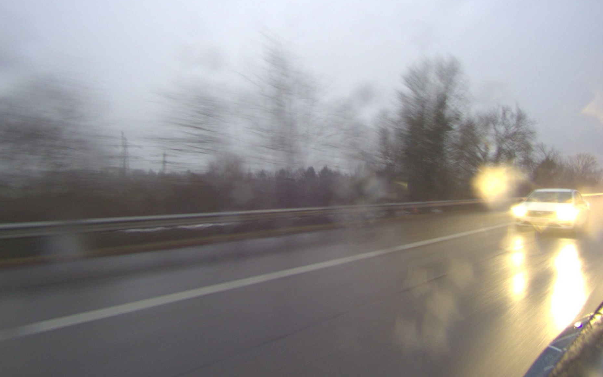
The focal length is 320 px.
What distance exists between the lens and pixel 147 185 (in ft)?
43.4

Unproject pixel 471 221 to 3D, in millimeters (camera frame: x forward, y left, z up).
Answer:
(14133, -7365, -1374)

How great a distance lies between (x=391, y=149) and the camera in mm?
29142

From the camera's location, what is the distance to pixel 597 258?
7.06 meters

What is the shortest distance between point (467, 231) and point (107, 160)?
1465cm

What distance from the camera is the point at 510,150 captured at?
1475 inches

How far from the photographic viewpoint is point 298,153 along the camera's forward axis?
760 inches

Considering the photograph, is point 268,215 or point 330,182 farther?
point 330,182

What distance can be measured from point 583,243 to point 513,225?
2.79 meters

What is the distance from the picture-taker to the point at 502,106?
3859cm

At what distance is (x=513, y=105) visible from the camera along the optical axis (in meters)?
38.2

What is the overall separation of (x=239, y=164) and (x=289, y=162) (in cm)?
742

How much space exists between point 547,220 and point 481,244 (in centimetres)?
454

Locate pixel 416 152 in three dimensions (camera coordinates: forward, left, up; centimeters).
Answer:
(2341, -829, 252)

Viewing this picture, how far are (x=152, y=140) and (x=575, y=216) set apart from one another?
15.1 metres

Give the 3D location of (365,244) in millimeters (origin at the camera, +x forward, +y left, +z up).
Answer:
(19062, -3765, -3145)

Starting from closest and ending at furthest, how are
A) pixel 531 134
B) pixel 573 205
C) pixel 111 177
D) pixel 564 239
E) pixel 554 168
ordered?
pixel 564 239 < pixel 573 205 < pixel 111 177 < pixel 531 134 < pixel 554 168

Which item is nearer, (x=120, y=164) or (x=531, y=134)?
(x=120, y=164)

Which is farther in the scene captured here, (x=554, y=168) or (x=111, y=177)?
(x=554, y=168)

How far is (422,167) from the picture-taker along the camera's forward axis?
936 inches

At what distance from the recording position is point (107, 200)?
471 inches

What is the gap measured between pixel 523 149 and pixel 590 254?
32779 millimetres

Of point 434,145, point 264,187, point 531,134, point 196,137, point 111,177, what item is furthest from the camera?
point 531,134
